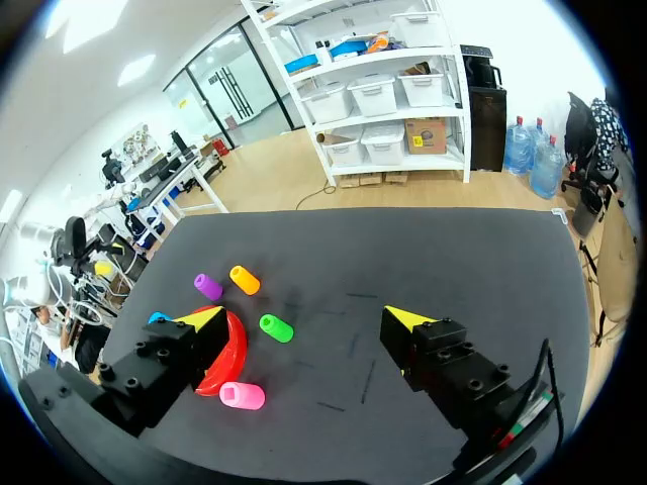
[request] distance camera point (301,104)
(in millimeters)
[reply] The camera is 1281 mm from point (301,104).
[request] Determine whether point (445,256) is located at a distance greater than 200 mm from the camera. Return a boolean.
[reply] True
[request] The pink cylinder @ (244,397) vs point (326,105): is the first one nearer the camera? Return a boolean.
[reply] True
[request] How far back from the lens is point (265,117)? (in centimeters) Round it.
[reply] Approximately 331 cm.
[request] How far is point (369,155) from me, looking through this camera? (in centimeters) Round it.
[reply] Around 153 cm.
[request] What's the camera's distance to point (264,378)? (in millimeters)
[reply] The depth is 251 mm.
